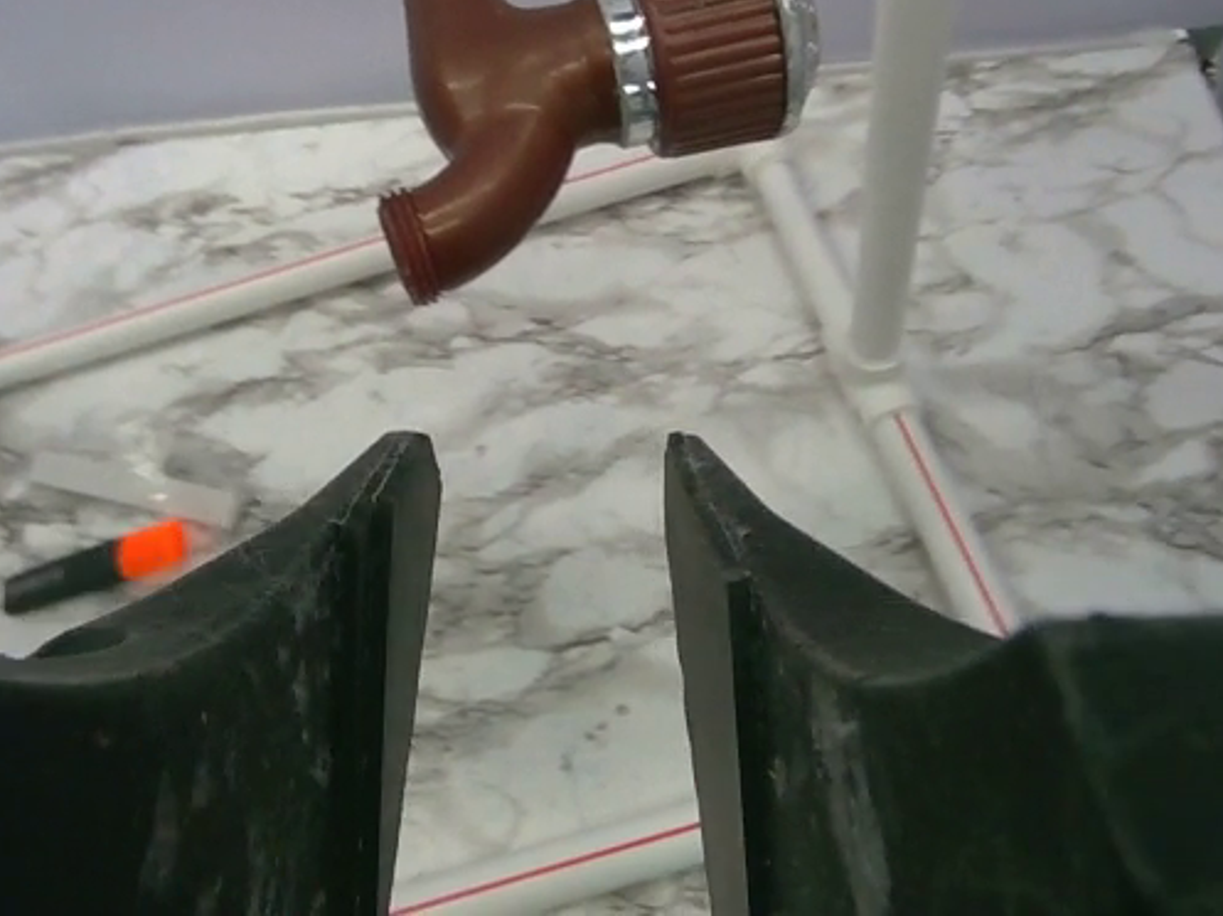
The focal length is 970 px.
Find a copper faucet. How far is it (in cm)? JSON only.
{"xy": [687, 55], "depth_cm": 15.9}
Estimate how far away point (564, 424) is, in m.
0.55
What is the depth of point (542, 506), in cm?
52.8
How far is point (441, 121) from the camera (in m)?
0.17
